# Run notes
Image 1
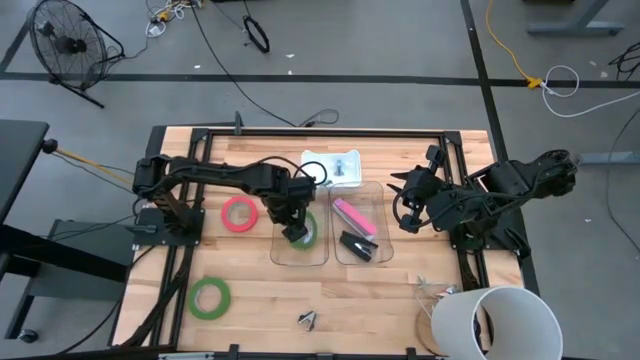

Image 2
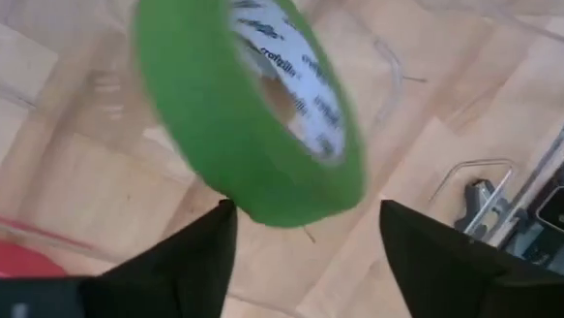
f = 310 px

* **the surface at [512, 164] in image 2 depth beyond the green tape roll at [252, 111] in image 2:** 21.8 cm.
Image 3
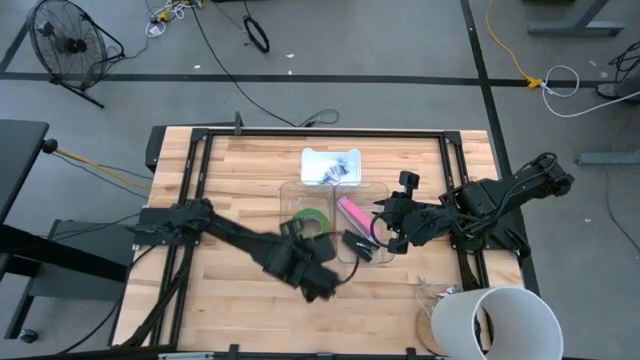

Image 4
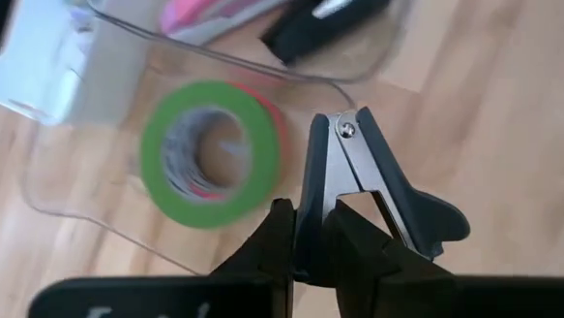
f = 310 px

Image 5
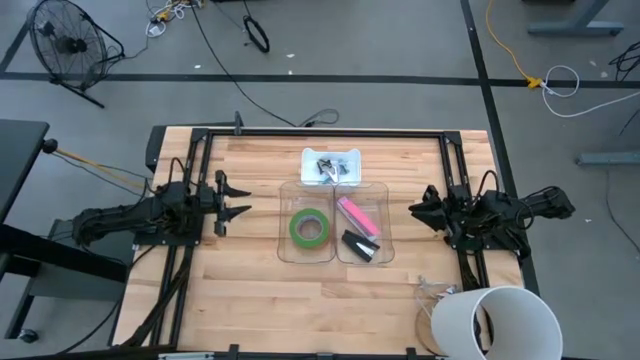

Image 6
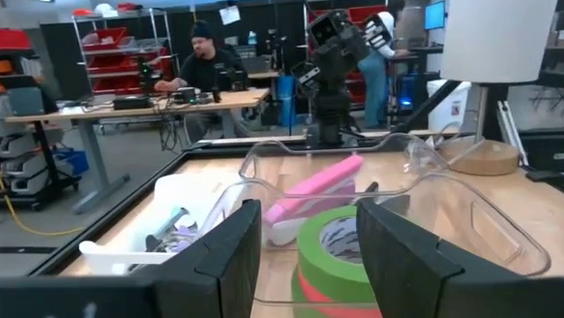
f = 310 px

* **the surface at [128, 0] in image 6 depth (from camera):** 431.6 cm.
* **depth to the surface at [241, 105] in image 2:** 9.1 cm.
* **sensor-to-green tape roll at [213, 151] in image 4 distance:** 33.5 cm.
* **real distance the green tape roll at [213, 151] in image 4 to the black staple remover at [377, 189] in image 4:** 25.3 cm.
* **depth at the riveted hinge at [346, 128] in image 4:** 10.9 cm.
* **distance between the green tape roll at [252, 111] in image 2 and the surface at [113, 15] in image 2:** 12.0 cm.
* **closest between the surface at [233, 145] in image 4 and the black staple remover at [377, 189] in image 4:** The black staple remover at [377, 189] in image 4.
